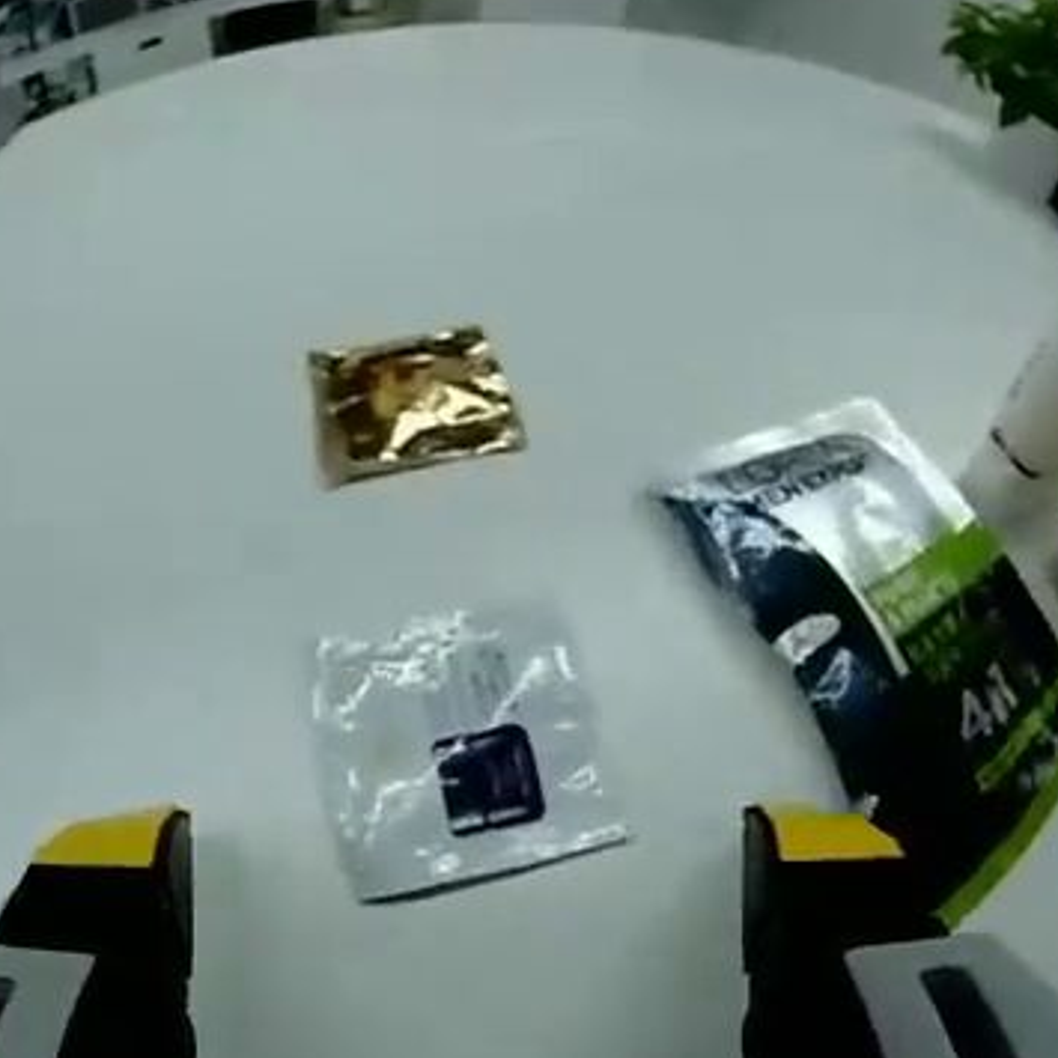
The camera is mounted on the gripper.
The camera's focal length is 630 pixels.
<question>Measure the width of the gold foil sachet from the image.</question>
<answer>About 6.2 cm</answer>
